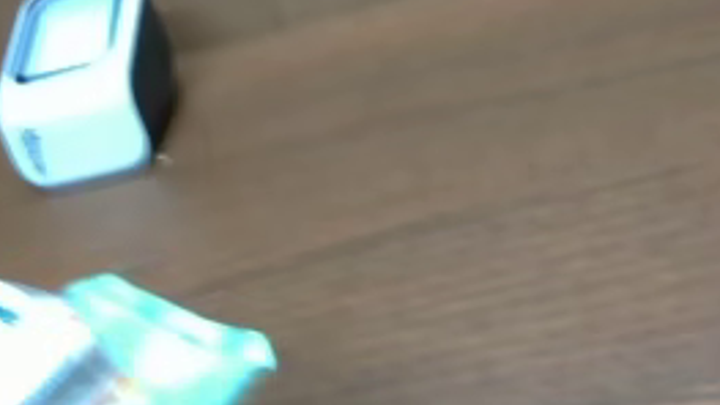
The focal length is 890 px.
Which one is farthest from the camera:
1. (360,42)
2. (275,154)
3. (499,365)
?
(360,42)

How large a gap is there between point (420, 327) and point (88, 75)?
26.8 cm

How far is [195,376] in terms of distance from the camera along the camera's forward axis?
21.6cm

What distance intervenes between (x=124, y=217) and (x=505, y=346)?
0.249 meters

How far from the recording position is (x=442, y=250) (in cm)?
38.7

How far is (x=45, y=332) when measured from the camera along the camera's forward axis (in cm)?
20.3

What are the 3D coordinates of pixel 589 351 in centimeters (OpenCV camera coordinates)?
(8.1, 5.2, 32.0)

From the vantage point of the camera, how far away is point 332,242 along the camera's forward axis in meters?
0.417

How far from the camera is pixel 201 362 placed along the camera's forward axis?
217mm

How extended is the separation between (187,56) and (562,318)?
40.2 centimetres

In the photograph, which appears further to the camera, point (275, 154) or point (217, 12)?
point (217, 12)

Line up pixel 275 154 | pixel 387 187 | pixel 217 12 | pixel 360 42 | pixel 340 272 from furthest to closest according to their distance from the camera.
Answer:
1. pixel 217 12
2. pixel 360 42
3. pixel 275 154
4. pixel 387 187
5. pixel 340 272

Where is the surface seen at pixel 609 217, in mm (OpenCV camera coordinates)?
(103, 6, 372)

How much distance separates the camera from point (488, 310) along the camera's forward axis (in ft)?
1.150

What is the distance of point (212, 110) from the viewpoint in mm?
565

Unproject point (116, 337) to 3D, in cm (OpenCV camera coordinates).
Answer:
(-6.0, 3.3, 22.3)

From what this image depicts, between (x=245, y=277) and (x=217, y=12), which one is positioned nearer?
(x=245, y=277)

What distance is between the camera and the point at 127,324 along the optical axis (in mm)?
228

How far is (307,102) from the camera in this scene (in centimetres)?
53.5

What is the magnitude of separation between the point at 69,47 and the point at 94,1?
0.130 feet

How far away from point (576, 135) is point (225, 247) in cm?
17.8

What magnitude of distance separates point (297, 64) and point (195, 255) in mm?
187

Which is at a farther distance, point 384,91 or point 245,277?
point 384,91
